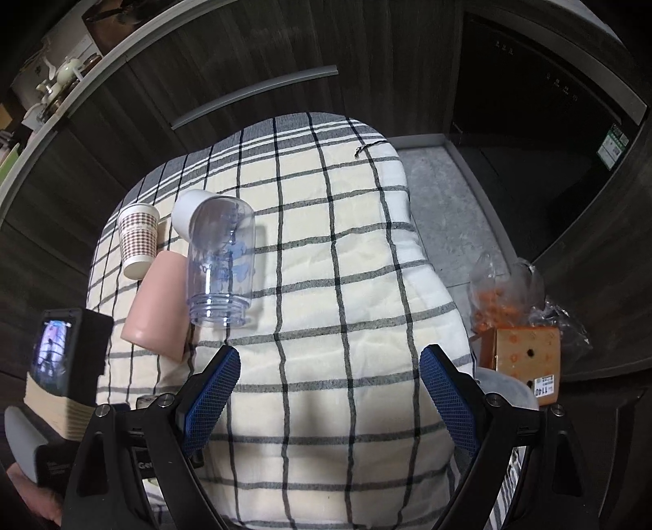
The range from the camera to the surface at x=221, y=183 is 334 mm.
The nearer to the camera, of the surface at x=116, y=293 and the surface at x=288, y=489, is the surface at x=288, y=489.
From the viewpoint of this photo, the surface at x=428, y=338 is 209 mm away.
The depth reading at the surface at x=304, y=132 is 347 mm.
